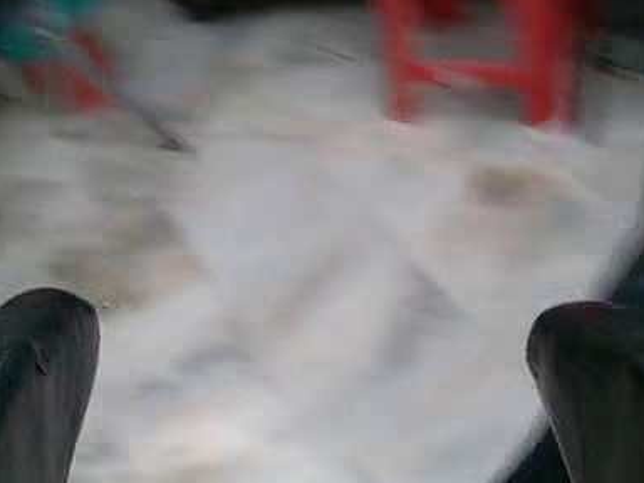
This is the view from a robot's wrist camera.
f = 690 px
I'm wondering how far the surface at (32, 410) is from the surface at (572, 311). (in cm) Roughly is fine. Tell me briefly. 7 centimeters
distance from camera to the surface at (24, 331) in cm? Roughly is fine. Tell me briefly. 7 centimeters, roughly.
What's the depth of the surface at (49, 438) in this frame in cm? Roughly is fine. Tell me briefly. Somewhere near 8 centimeters.
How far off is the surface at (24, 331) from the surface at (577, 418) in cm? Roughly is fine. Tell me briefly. 7 centimeters
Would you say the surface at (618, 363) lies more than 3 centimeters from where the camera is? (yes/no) Yes.
